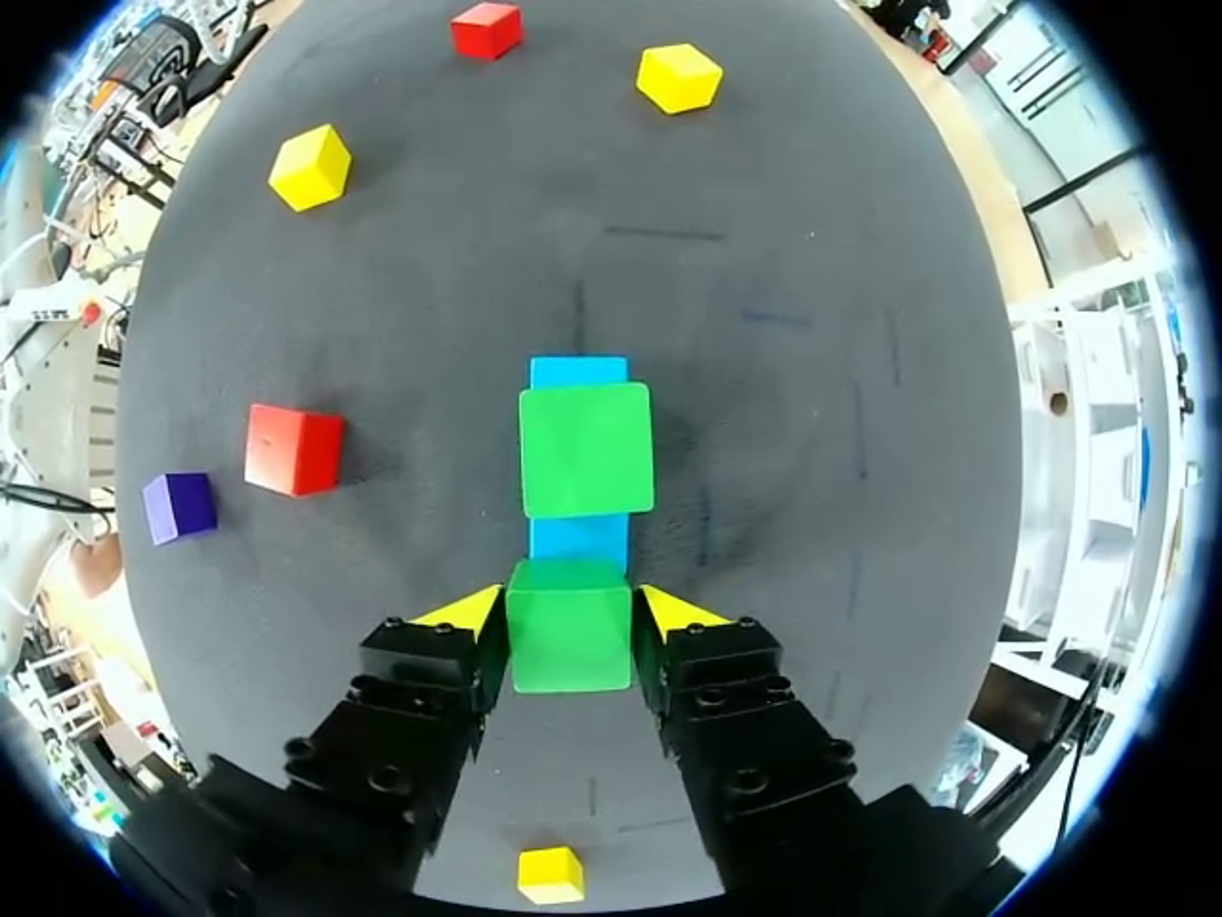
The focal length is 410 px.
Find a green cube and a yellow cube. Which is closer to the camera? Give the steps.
Green cube: pixel (587, 434), depth ≈ 9.0 cm
Yellow cube: pixel (312, 163), depth ≈ 11.7 cm
Comparison: 9.0 < 11.7
Answer: green cube
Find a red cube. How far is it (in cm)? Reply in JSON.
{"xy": [294, 447], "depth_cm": 11.4}
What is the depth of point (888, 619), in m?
0.154
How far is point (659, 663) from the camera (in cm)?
7.5
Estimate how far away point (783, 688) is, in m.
0.062
